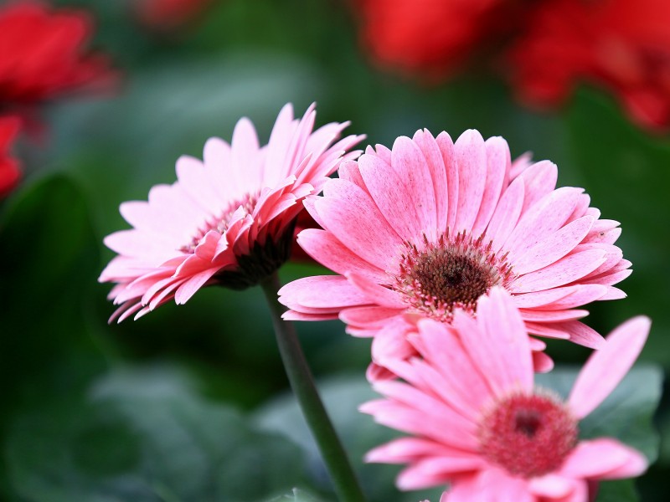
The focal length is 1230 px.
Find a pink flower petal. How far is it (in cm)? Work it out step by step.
Location: (498, 342)
Endpoints: (481, 297), (515, 387)
Apparent span = √((515 − 481)² + (387 − 297)²) = 96 px
True span ≈ 2.3 cm
Distance from the camera = focal length × true span ÷ apparent span = 1230 × 2.3 ÷ 96 = 29.5 cm
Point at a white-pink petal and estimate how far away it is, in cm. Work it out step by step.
Location: (608, 366)
Endpoints: (573, 412), (646, 317)
Apparent span = √((646 − 573)² + (412 − 317)²) = 120 px
True span ≈ 2.8 cm
Distance from the camera = focal length × true span ÷ apparent span = 1230 × 2.8 ÷ 120 = 28.7 cm
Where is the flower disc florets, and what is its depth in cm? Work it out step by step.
Location: (450, 274)
Endpoints: (394, 287), (506, 261)
Apparent span = √((506 − 394)² + (287 − 261)²) = 115 px
True span ≈ 3.3 cm
Distance from the camera = focal length × true span ÷ apparent span = 1230 × 3.3 ÷ 115 = 35.3 cm
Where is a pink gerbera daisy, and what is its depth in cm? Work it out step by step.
Location: (453, 243)
Endpoints: (300, 241), (619, 248)
Apparent span = √((619 − 300)² + (248 − 241)²) = 319 px
True span ≈ 8.8 cm
Distance from the camera = focal length × true span ÷ apparent span = 1230 × 8.8 ÷ 319 = 33.9 cm
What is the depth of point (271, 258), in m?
0.359
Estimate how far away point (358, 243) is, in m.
0.337
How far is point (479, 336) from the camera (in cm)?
29.5
